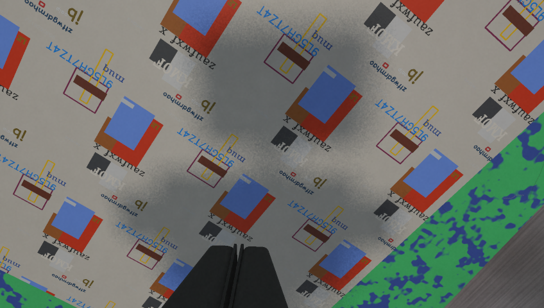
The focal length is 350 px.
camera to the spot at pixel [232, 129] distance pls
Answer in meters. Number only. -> 0.154
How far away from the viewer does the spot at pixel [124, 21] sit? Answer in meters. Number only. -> 0.138
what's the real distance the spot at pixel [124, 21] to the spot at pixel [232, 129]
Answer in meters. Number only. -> 0.060
